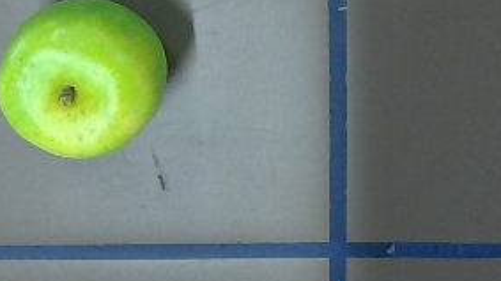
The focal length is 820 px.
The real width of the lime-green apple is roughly 0.077 meters.
